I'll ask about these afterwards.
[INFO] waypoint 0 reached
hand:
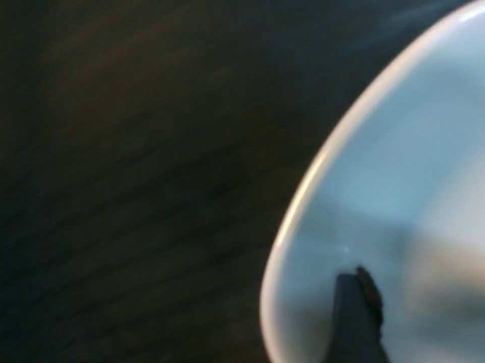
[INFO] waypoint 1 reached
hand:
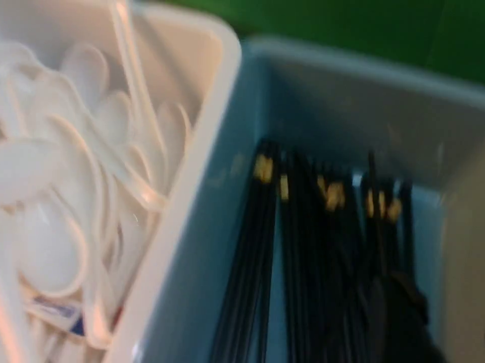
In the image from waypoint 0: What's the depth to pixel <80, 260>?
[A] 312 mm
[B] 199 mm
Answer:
[B]
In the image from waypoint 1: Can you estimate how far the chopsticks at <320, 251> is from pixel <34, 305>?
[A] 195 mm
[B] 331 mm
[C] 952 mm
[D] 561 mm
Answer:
[A]
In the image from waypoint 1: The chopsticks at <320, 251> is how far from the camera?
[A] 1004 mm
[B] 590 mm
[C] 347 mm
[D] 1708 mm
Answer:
[C]
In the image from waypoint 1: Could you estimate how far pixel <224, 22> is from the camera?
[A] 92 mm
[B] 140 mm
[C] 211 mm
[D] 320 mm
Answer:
[D]
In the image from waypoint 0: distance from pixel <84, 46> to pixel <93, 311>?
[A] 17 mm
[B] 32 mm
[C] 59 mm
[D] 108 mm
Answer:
[D]
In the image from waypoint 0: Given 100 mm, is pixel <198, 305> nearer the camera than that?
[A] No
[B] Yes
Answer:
[A]
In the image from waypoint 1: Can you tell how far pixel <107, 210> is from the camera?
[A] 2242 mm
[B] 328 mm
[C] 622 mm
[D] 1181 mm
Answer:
[B]
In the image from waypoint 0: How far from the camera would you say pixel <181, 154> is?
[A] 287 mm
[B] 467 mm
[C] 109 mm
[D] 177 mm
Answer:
[D]
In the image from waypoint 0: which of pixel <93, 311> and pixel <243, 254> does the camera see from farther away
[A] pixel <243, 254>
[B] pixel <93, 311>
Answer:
[B]
